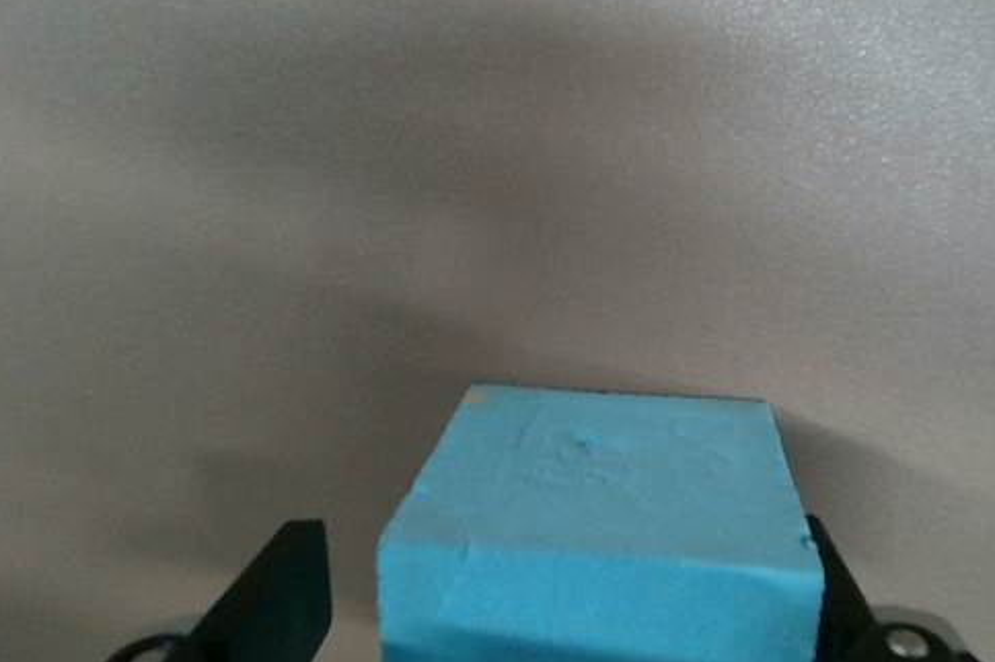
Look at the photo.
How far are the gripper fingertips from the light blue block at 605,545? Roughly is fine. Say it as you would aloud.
two inches
